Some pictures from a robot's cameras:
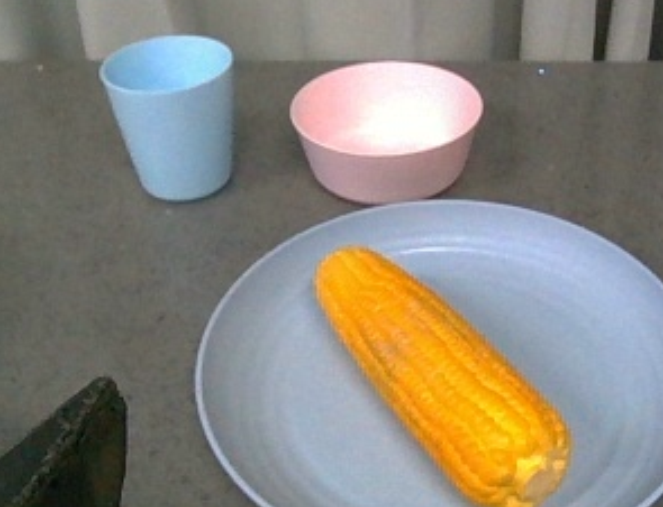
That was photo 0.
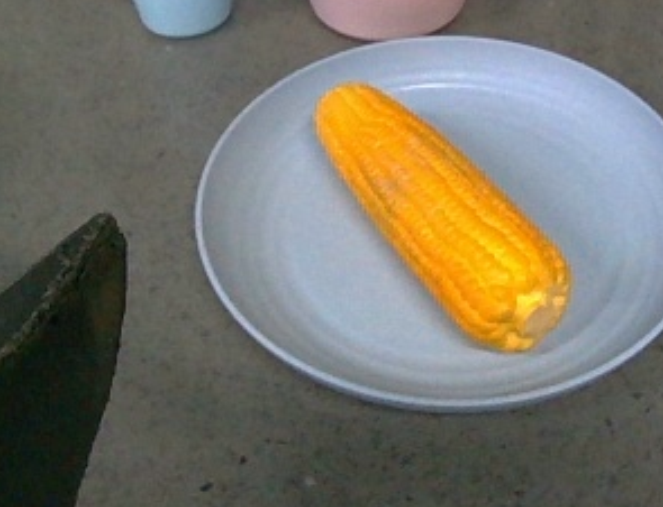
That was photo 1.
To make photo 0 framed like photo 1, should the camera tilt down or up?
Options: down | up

down

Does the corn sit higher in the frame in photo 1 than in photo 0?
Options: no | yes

yes

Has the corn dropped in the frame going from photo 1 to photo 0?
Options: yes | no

yes

